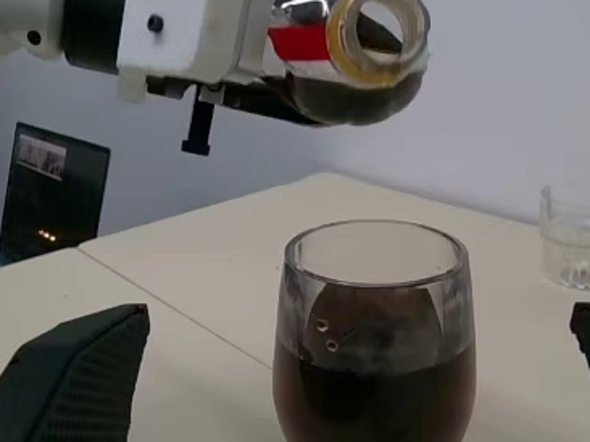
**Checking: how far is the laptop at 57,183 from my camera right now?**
0.957 metres

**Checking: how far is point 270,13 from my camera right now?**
0.203 metres

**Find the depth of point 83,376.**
0.074 metres

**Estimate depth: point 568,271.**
0.546 metres

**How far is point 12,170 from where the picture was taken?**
1.041 metres

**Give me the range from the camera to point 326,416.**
0.194 metres

